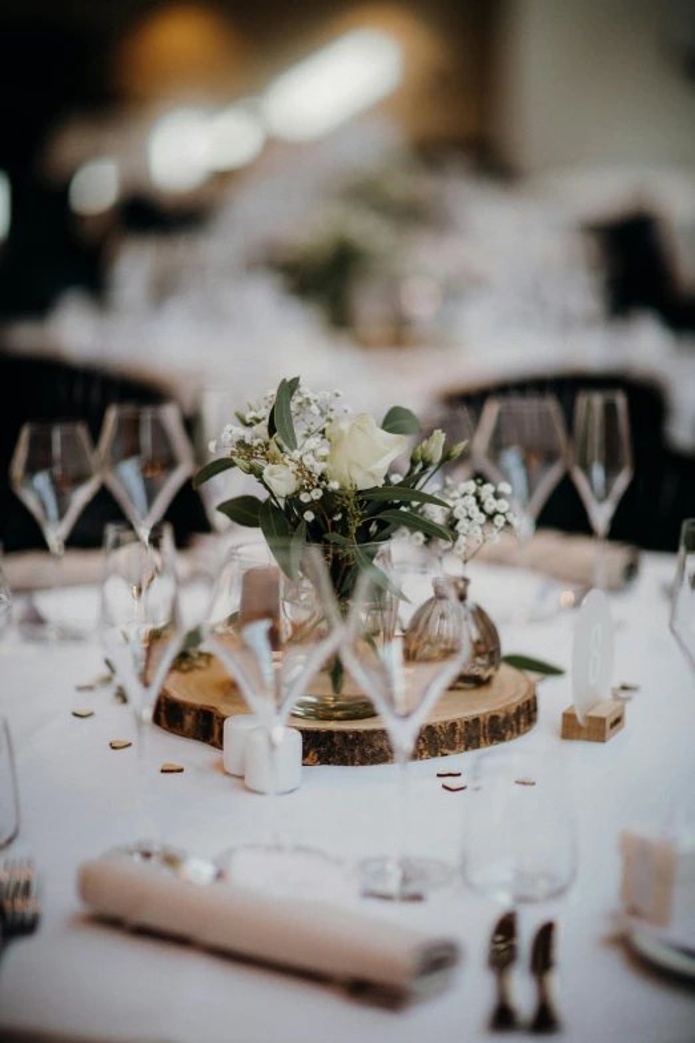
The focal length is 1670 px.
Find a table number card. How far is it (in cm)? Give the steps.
Position in the image: (593, 676)
Edges: (591, 741), (595, 590)
Size in pixels = √((595 - 591)² + (741 - 590)²) = 151 px
Real size ≈ 12.3 cm
Depth = focal length · real size / size in pixels = 1670 · 12.3 / 151 = 136.0 cm
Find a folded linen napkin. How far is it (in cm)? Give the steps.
Position in the image: (273, 931)
Edges: (79, 881), (449, 974)
Size in pixels = √((449 - 79)² + (974 - 881)²) = 382 px
Real size ≈ 22.4 cm
Depth = focal length · real size / size in pixels = 1670 · 22.4 / 382 = 97.9 cm
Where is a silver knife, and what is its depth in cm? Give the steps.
Position in the image: (502, 973)
Edges: (502, 1031), (505, 913)
Size in pixels = √((505 - 502)² + (1031 - 913)²) = 118 px
Real size ≈ 7.1 cm
Depth = focal length · real size / size in pixels = 1670 · 7.1 / 118 = 100.5 cm
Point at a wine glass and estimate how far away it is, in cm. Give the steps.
Position in the image: (273, 664)
Edges: (268, 546), (270, 882)
Size in pixels = √((270 - 268)² + (882 - 546)²) = 336 px
Real size ≈ 22.5 cm
Depth = focal length · real size / size in pixels = 1670 · 22.5 / 336 = 111.8 cm
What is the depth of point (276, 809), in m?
1.187
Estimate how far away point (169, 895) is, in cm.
101.2
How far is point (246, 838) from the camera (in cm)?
115.2
